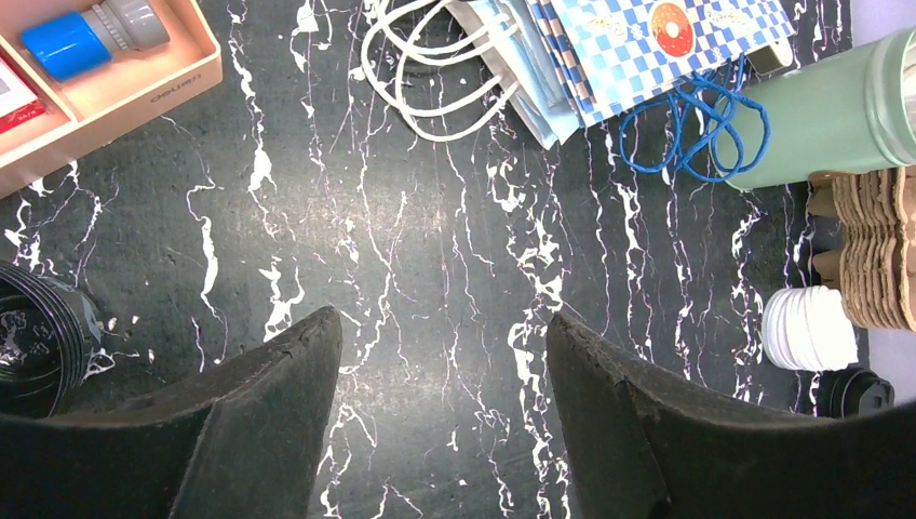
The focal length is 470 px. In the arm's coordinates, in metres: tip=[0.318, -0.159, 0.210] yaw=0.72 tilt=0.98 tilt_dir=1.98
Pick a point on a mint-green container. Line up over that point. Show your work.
Mint-green container: pixel (834, 107)
Spot straight below the gripper: (329, 297)
Error right in the image ≈ 0.384 m
Error up in the image ≈ 0.154 m
Image right, in the arm's axes = (cos(yaw), sin(yaw)) = (cos(0.72), sin(0.72)) = (0.752, 0.659)
Image up, in the arm's axes = (-sin(yaw), cos(yaw)) = (-0.659, 0.752)
Move = error right · image right + error up · image up = 0.384 · (0.752, 0.659) + 0.154 · (-0.659, 0.752) = (0.187, 0.369) m
Target = tip + move = (0.318, -0.159) + (0.187, 0.369) = (0.505, 0.210) m
Distance to move = √(0.187² + 0.369²) = 0.414 m
Lined up before the move (within 0.02 m)? 0.414 ≥ 0.02, so no
